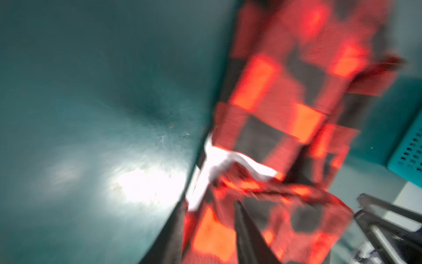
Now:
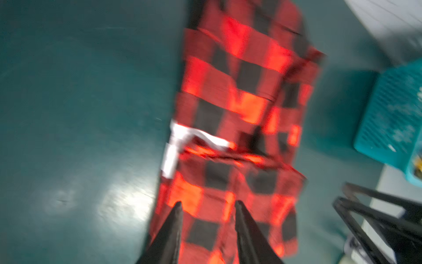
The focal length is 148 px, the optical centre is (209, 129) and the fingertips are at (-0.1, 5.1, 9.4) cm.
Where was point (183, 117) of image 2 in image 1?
[224, 138]
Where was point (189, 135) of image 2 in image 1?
[228, 160]
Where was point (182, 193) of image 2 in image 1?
[212, 234]
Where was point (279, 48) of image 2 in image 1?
[353, 48]
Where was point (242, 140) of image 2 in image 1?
[288, 165]
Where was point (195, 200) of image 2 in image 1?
[228, 244]
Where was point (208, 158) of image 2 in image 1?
[251, 194]
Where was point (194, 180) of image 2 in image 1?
[229, 220]
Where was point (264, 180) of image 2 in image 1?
[306, 216]
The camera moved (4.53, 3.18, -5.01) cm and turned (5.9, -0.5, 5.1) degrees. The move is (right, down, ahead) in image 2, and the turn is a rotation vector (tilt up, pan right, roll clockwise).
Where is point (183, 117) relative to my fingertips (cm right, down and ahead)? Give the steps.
Match in image 1: (224, 138)
Lens distortion: small
Without the rotation = (224, 138) rotated by (-5.9, 0.5, -5.1) degrees = (227, 152)
Disparity in x = 227 − 183 = 44 px
Pixels from centre = 227 − 209 = 18 px
Depth = (focal length × move right − pixels from centre × move ahead) ÷ disparity = (148 × 4.53 − 18 × (-5.01)) ÷ 44 = (670.44 − (-90.18)) ÷ 44 = 760.62 ÷ 44 = 17.3 cm
Right of the camera ≈ -3.0 cm
Down from the camera ≈ -1.2 cm
From the fingertips = (right, down, depth) − fingertips = (-3.0, -1.2, 17.3) − (-0.1, 5.1, 9.4) = (-2.9, -6.3, 7.9) cm
Is that point where the fingertips would close? no
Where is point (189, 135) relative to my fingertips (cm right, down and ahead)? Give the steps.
Match in image 1: (228, 160)
Lens distortion: small
Without the rotation = (228, 160) rotated by (-5.9, 0.5, -5.1) degrees = (233, 174)
Disparity in x = 233 − 189 = 44 px
Pixels from centre = 233 − 209 = 24 px
Depth = (focal length × move right − pixels from centre × move ahead) ÷ disparity = (148 × 4.53 − 24 × (-5.01)) ÷ 44 = (670.44 − (-120.24)) ÷ 44 = 790.68 ÷ 44 = 18.0 cm
Right of the camera = (x − centre x) × depth ÷ focal length = (189 − 209) × 18.0 ÷ 148 = -2.4 cm
Down from the camera = (y − centre y) × depth ÷ focal length = (135 − 129) × 18.0 ÷ 148 = 0.7 cm
From the fingertips = (right, down, depth) − fingertips = (-2.4, 0.7, 18.0) − (-0.1, 5.1, 9.4) = (-2.3, -4.4, 8.6) cm
Is that point where the fingertips would close? no
